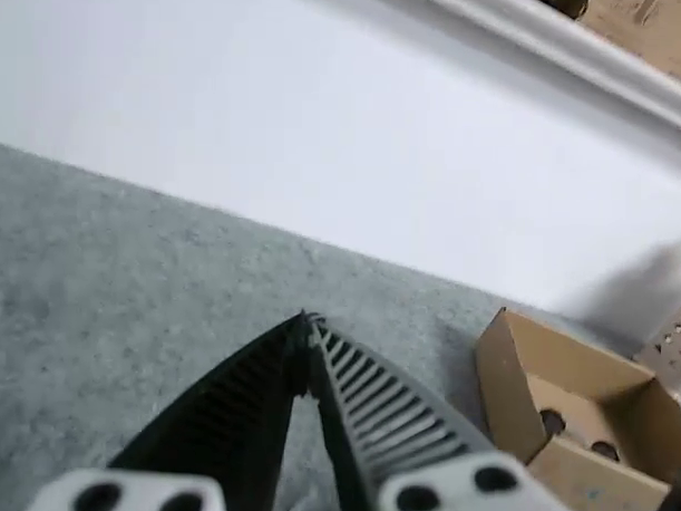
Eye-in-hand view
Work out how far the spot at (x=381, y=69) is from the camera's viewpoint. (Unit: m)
around 0.424 meters
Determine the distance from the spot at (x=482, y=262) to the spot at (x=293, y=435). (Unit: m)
around 0.338 meters
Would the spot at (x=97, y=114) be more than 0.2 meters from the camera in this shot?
yes
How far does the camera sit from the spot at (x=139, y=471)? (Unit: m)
around 0.079 meters
